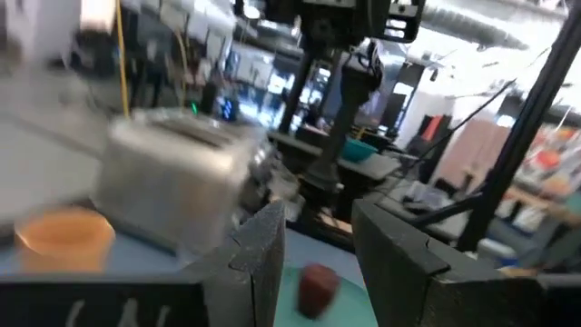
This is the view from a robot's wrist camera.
**Question:** Which ways, and how much each, should the gripper shift so its fingertips land on the orange cup seen at (65,237)? Measure in mm. Roughly is fine.
**Answer:** 275 mm to the left, 137 mm down, 192 mm forward

